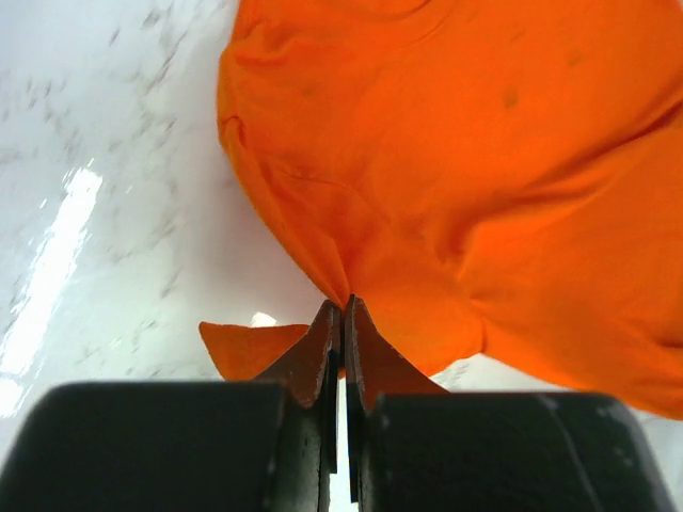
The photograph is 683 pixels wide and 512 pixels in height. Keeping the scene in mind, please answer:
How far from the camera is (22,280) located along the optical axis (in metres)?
0.207

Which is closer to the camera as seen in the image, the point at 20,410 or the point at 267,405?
the point at 267,405

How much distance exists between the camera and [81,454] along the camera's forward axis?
0.031 m

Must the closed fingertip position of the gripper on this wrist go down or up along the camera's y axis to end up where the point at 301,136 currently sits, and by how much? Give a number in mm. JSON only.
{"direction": "up", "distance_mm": 90}

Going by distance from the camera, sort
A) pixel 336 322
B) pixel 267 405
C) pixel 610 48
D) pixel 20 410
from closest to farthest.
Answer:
pixel 267 405, pixel 336 322, pixel 20 410, pixel 610 48

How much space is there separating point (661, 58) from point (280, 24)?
9.60 inches

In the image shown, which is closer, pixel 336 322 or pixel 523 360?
pixel 336 322

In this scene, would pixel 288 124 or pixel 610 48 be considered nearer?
pixel 288 124

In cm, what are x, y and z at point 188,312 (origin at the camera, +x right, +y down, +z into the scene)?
(-9.3, 3.2, 24.2)

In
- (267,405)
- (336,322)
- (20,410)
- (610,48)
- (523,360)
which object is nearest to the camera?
(267,405)

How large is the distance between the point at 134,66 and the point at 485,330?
271 millimetres

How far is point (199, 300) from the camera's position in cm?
24.4

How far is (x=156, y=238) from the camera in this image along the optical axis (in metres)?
0.230

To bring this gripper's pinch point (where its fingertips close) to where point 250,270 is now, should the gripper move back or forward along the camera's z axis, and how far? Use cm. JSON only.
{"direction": "forward", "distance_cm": 10.5}

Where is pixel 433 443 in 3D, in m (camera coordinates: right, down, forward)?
(0.006, 0.014, 0.031)

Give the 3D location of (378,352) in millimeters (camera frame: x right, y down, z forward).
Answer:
(7, 21, 94)

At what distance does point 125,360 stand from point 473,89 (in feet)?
0.854

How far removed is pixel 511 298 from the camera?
0.291 meters

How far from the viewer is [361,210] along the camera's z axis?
0.257 meters

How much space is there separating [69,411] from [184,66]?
23.5 centimetres

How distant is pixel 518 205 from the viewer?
27.9 cm

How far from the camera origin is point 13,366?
210 mm

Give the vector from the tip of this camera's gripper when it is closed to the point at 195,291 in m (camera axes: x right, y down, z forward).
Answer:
(-0.087, 0.001, 0.094)

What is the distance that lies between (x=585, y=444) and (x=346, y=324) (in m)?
0.087

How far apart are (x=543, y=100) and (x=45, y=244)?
0.299 m

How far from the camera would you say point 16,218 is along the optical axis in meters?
0.203

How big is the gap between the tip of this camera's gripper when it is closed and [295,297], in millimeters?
124
